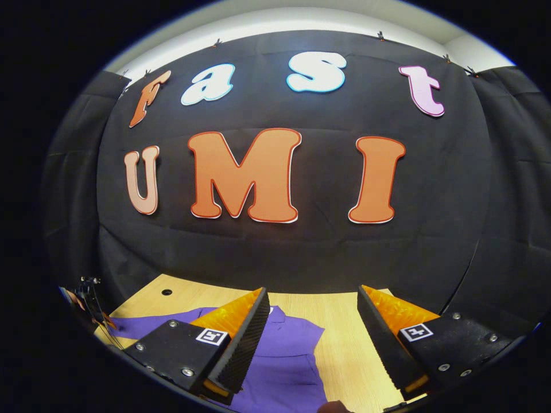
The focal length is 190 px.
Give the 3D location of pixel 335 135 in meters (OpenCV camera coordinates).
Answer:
(0.165, -0.235, 0.476)

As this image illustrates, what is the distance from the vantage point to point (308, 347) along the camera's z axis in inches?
14.99

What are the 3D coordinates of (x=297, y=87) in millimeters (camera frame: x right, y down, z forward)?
(45, -418, 456)

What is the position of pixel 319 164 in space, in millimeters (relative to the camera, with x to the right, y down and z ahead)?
(122, -138, 504)

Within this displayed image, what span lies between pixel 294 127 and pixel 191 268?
0.721 meters

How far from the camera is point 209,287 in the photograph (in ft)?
2.413

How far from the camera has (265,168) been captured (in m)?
0.520

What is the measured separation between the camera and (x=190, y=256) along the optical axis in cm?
67.5

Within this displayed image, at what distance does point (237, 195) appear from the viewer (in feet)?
1.821

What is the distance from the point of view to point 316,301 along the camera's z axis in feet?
2.082

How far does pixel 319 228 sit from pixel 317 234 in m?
0.026

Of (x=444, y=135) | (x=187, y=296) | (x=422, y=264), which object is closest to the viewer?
(x=444, y=135)

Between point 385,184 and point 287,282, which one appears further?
point 287,282

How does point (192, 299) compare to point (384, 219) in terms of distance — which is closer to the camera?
point (384, 219)

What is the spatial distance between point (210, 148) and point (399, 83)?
2.238 ft

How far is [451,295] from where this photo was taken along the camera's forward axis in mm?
520

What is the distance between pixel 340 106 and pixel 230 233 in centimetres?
57.7

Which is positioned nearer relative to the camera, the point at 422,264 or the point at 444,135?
the point at 444,135

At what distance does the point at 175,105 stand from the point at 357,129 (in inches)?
26.10

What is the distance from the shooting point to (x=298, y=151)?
0.501 metres

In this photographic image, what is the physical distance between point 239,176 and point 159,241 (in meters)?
0.505

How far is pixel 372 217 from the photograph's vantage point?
1.734ft

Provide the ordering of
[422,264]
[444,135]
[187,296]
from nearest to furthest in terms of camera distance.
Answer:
[444,135]
[422,264]
[187,296]
